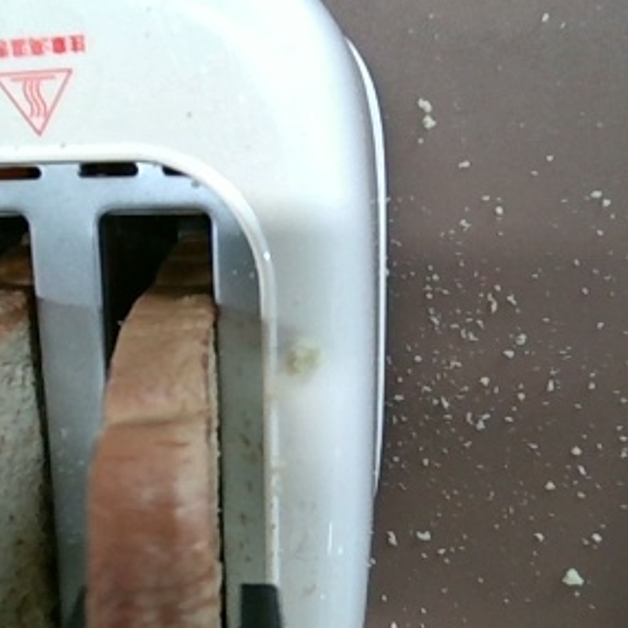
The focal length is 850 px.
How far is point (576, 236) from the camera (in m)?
0.321
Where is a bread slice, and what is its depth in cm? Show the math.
Location: (163, 481)
Edge pixels: (88, 534), (220, 534)
Apparent span = 220 - 88 = 132 px
True span ≈ 1.8 cm
Distance from the camera = focal length · true span / apparent span = 850 · 1.8 / 132 = 11.6 cm
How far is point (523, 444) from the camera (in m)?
0.340
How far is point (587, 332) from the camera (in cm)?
32.7
